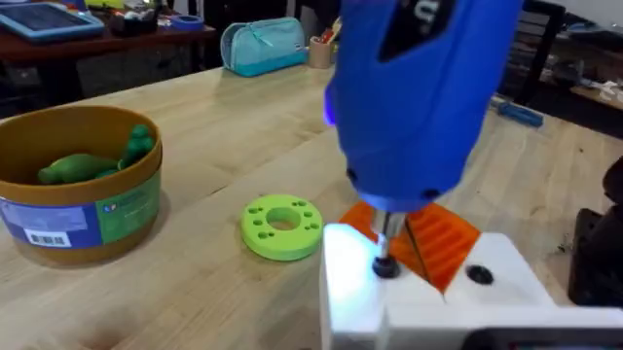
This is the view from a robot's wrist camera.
Work out how far the point at (92,160) is from pixel (251,297). I need it in metres.

around 0.19 m

camera to pixel (275,123) longer than camera to the point at (92,160)?

yes

Who's farther from the camera here, the lime-green disc at (283,226) or the bucket at (83,185)?

the lime-green disc

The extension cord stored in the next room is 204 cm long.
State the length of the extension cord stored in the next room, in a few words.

204 cm

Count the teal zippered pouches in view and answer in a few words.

One teal pouch

depth of pixel (495,117)
I need it in metres.

around 0.71 m

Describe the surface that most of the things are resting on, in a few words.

A light wooden tabletop

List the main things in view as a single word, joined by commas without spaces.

bucket,disc,screwdriver

